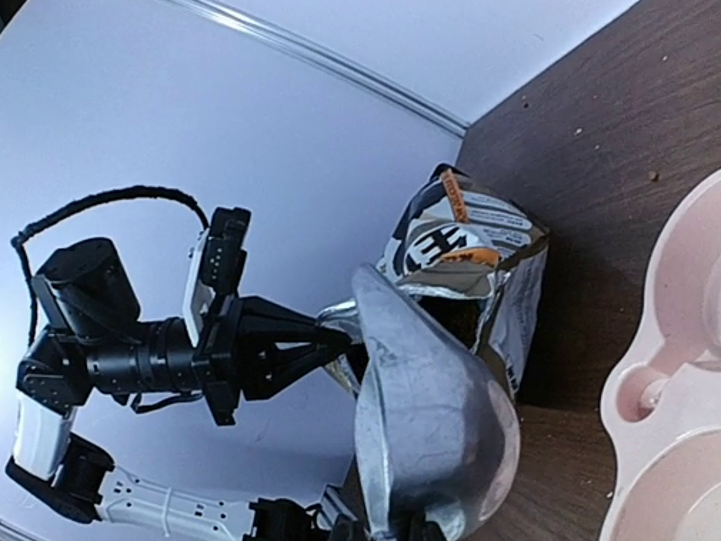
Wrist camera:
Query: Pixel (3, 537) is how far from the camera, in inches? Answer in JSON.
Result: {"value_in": 22.5}
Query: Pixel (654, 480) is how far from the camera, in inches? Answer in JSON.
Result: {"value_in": 8.2}
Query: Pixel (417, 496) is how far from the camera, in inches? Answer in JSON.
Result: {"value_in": 3.5}
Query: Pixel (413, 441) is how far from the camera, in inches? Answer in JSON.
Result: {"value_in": 3.5}
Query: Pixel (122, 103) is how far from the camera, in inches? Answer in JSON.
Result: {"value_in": 29.9}
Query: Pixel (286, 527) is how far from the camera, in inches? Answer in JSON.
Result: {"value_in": 20.4}
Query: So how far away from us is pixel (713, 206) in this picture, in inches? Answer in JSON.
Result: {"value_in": 9.6}
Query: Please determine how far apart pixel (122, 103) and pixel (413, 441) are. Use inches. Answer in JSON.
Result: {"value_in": 34.1}
